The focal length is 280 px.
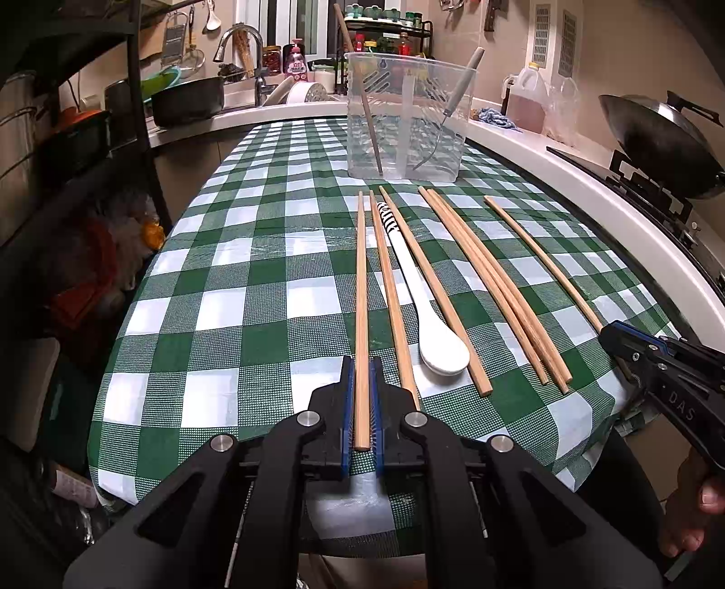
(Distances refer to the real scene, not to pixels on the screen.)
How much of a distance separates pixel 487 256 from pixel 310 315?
5.49 inches

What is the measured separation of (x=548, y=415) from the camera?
10.7cm

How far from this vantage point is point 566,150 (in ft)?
1.665

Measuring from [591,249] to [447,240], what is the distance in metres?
0.193

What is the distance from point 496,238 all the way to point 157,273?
28.6 cm

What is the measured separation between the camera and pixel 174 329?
0.139m

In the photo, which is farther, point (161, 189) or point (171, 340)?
point (161, 189)

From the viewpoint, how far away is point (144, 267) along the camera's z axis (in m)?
0.664

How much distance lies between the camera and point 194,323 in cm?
14.4

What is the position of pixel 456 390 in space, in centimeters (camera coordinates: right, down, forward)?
(4.4, 4.6, 12.2)

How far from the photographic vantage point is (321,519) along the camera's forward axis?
7.9 cm

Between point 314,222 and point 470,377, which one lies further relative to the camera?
point 314,222

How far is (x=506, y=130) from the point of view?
1.655 feet

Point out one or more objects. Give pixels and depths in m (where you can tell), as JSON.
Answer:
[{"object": "clear plastic container", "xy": [407, 118]}, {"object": "dark wok", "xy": [657, 136]}, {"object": "grey-handled fork", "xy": [449, 113], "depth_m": 0.265}, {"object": "white spoon", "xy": [442, 351], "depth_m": 0.126}]

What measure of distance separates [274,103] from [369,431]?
0.999m

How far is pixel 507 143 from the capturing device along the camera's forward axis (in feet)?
1.276

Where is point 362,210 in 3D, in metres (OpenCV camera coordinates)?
(0.000, -0.077, 0.245)

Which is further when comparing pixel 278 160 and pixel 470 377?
pixel 278 160
